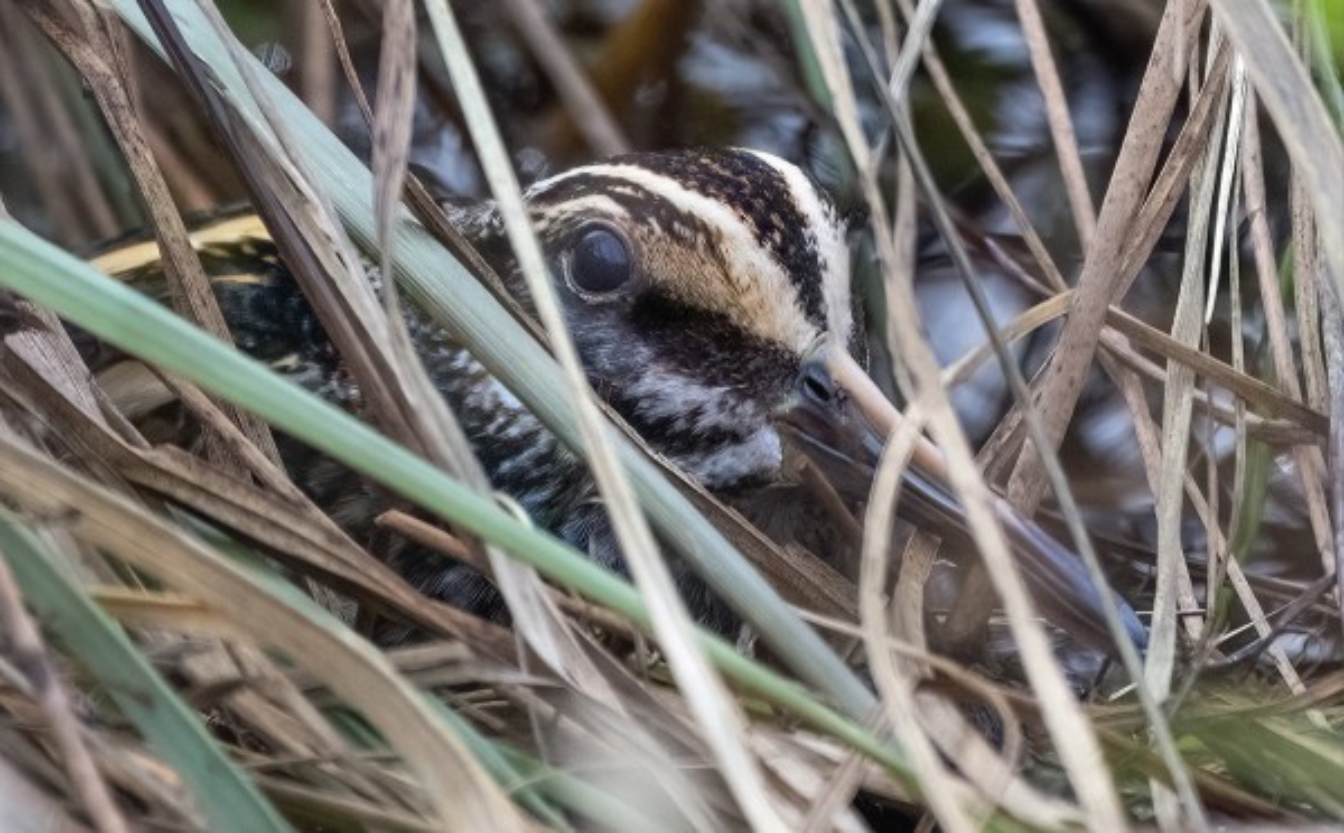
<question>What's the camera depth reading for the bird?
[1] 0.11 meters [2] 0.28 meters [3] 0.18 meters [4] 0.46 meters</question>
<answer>[2] 0.28 meters</answer>
